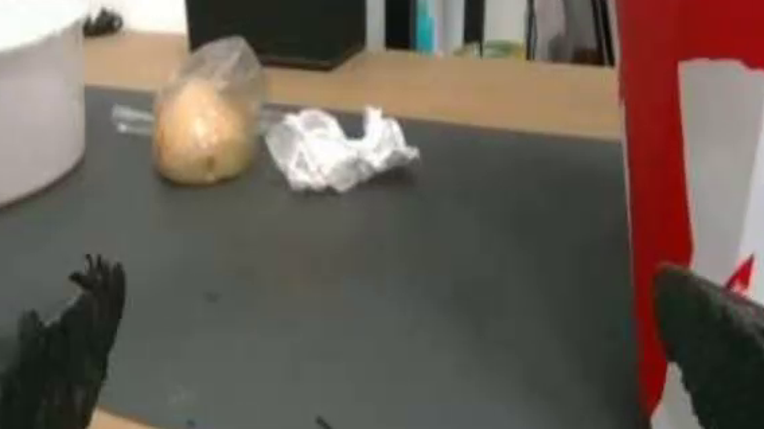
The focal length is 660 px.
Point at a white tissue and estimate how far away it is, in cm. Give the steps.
Pixel: (310, 147)
Edges: (269, 151), (415, 148)
Size in the image = sqrt((415 - 269)^2 + (151 - 148)^2) = 146 px
Physical size: about 10.7 cm
Depth = focal length * physical size / size in the image = 660 * 10.7 / 146 = 48.4 cm
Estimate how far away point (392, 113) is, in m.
0.638
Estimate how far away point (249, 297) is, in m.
0.385
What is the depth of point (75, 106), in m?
0.531
